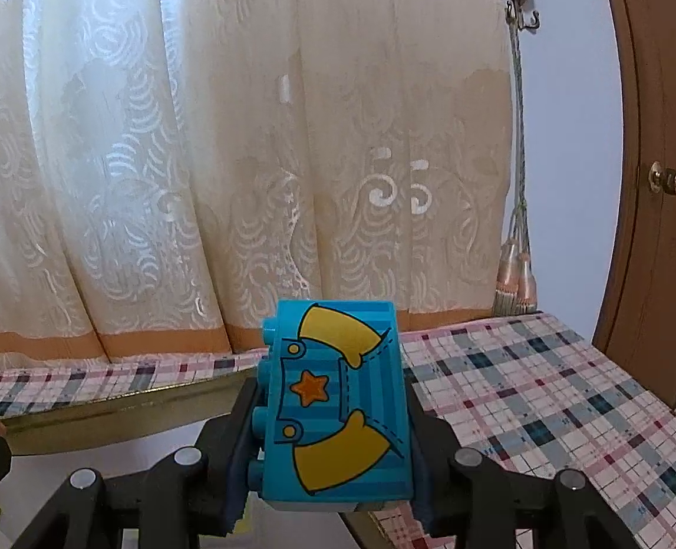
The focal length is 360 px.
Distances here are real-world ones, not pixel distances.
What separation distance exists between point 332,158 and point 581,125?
0.40 metres

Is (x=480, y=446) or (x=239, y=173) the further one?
(x=239, y=173)

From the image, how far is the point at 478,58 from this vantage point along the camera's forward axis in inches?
11.15

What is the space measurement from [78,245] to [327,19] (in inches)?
12.09

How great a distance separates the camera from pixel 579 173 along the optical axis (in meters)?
0.44

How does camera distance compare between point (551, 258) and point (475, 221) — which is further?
point (551, 258)

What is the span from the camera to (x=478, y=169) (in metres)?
0.33

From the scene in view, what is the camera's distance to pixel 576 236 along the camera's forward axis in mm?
480

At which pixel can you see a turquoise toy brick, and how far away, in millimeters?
[338,406], 93 millimeters

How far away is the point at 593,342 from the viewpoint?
1.931 feet

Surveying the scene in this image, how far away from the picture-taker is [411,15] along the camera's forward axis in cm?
25.6

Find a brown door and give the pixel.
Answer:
[675,182]

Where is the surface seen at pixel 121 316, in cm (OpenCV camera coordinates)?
(-22.4, 4.1, 32.5)

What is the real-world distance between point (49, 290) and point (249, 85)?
0.937 feet

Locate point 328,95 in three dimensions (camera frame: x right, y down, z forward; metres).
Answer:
(-0.007, -0.150, 0.277)

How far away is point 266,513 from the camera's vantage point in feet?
0.59

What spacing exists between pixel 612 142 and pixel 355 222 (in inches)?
18.71

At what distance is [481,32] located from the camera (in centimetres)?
27.2

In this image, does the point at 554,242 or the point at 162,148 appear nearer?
the point at 162,148
